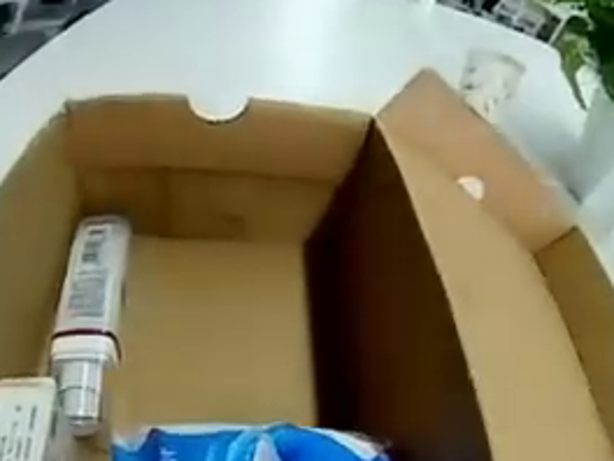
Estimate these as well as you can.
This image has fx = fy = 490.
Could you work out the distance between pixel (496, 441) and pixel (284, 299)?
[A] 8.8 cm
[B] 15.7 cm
[B]
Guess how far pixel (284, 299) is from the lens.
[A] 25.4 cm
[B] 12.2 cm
[A]
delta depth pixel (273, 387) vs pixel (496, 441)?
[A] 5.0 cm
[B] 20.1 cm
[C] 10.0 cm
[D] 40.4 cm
[C]
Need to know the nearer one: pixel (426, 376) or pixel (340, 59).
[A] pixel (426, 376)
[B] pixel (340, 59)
[A]
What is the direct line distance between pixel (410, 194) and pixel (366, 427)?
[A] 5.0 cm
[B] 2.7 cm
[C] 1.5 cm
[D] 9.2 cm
[D]
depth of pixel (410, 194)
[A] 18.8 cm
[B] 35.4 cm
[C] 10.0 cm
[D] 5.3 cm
[A]
